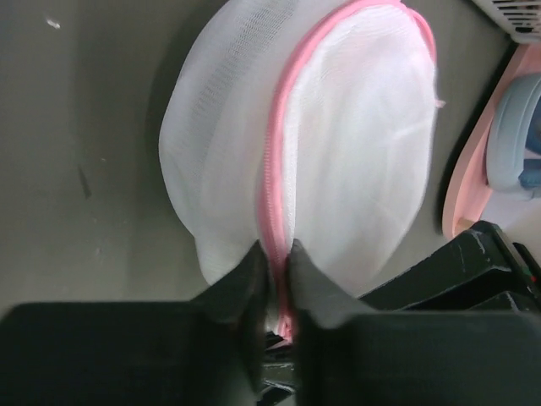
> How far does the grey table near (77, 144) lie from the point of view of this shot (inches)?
5.4in
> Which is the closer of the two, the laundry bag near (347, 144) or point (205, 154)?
point (205, 154)
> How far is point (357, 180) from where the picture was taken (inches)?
7.0in
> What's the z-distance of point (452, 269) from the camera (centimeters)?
13.4cm
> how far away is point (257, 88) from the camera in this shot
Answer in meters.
0.128m
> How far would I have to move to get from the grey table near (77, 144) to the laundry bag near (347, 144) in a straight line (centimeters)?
12.4cm
